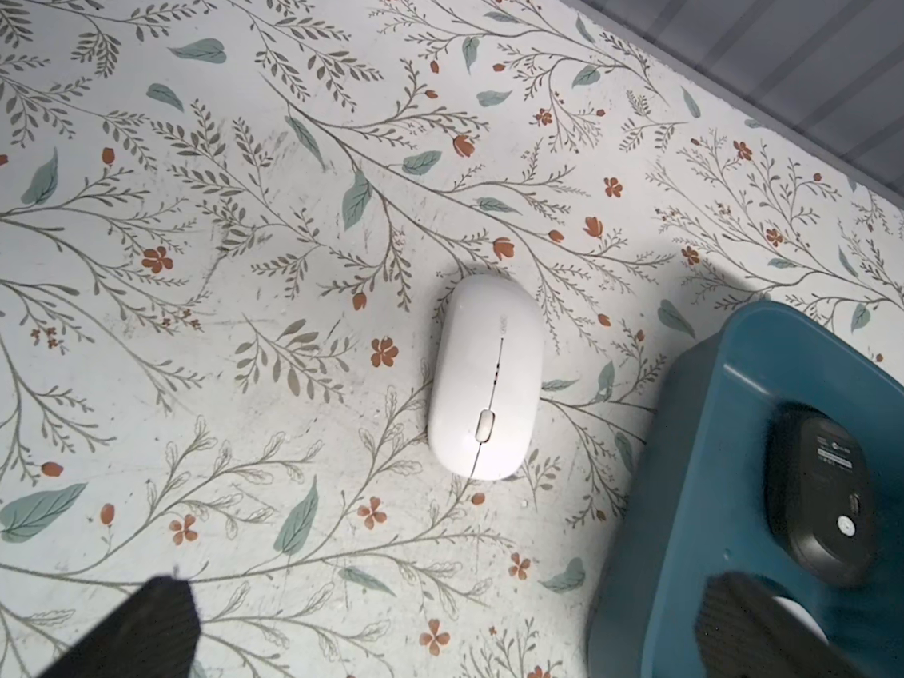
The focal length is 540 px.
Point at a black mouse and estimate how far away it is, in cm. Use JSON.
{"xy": [823, 497], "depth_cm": 31.6}
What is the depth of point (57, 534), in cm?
23.2
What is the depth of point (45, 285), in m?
0.264
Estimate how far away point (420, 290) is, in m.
0.322
